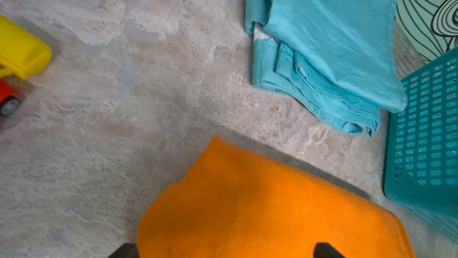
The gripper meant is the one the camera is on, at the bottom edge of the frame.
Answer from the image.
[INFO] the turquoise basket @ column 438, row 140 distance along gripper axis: 14.2cm
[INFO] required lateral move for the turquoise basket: right
